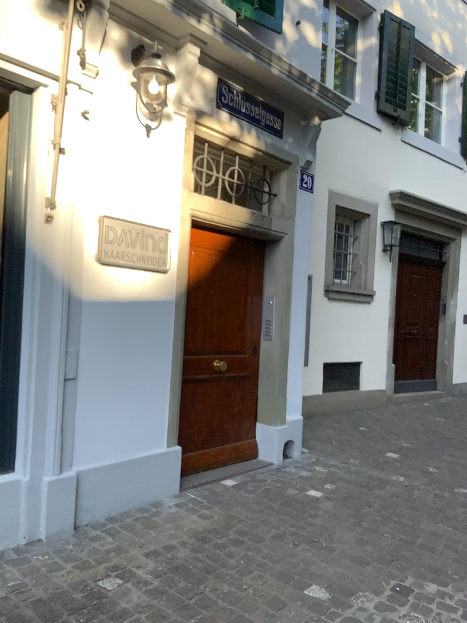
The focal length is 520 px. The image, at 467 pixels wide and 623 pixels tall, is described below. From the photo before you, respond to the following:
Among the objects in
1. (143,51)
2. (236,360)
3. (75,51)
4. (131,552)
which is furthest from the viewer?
(236,360)

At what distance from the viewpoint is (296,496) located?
132 inches

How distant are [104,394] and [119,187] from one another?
123 centimetres

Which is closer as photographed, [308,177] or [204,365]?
[204,365]

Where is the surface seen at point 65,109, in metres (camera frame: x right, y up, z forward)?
(-0.91, 1.06, 2.82)

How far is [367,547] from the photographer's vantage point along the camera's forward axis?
2.71 metres

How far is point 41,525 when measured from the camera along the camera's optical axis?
8.99ft

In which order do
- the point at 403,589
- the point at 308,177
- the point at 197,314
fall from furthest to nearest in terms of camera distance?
the point at 308,177, the point at 197,314, the point at 403,589

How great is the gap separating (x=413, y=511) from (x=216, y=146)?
2861 mm

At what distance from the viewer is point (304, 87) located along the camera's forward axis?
161 inches

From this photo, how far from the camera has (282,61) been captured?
12.7 ft

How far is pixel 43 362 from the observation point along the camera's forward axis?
9.08 ft

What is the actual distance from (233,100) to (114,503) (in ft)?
9.51

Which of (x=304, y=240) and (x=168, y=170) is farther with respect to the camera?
(x=304, y=240)

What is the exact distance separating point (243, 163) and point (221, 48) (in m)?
0.95

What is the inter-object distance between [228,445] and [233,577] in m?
1.84

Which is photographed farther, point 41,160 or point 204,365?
point 204,365

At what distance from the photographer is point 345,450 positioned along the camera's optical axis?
4.40 meters

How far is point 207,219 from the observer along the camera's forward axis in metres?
3.88

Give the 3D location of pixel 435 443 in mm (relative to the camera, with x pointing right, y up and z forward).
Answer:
(1821, -1240, 4672)

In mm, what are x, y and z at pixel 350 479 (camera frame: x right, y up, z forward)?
(837, -1242, 3703)

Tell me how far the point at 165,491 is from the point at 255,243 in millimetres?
2084

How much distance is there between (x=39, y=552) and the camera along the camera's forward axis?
2570 millimetres
